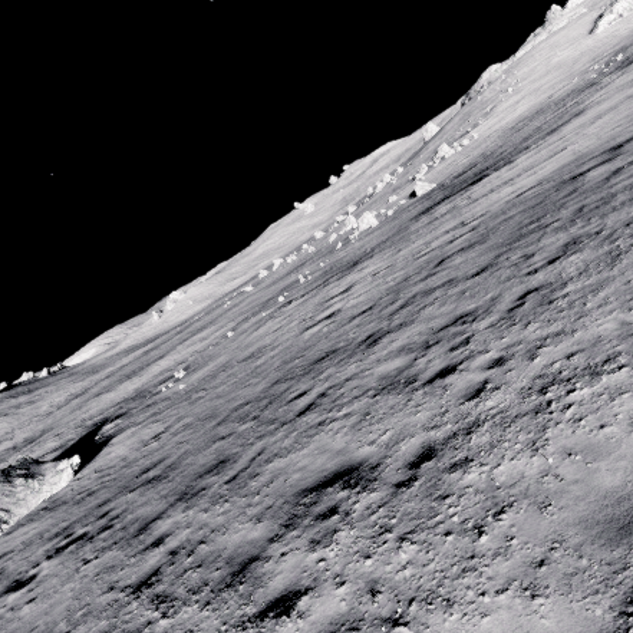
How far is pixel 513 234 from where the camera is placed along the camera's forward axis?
12304 mm

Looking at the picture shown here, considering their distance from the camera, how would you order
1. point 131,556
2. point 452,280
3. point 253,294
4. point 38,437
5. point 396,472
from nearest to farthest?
point 396,472
point 131,556
point 452,280
point 38,437
point 253,294

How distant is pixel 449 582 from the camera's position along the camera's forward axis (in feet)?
13.8

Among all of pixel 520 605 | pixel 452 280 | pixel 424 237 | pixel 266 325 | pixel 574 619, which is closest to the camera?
pixel 574 619

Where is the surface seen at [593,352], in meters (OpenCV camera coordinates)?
(3.36, 0.42, 5.89)

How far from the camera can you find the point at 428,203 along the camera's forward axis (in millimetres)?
31668

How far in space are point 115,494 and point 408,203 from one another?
34.3 meters

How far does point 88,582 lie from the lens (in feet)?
27.8

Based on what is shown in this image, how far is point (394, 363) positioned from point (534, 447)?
422 centimetres

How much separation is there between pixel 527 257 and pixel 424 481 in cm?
644

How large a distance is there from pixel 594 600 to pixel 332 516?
3132mm

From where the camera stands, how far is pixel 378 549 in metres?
5.03

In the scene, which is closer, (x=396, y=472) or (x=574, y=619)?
(x=574, y=619)

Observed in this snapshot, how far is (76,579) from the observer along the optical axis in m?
8.92

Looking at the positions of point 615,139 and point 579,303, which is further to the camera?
point 615,139

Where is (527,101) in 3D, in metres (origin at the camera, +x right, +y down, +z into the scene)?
(22.98, -23.73, 50.76)

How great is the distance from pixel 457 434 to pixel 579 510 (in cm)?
194

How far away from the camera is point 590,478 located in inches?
170

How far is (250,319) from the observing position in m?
30.9

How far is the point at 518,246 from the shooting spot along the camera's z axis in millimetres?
11155

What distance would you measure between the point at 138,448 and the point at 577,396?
15.0 metres

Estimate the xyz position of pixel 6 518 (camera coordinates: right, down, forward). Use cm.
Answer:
(-1123, 728, 1630)

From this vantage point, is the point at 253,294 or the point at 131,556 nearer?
the point at 131,556
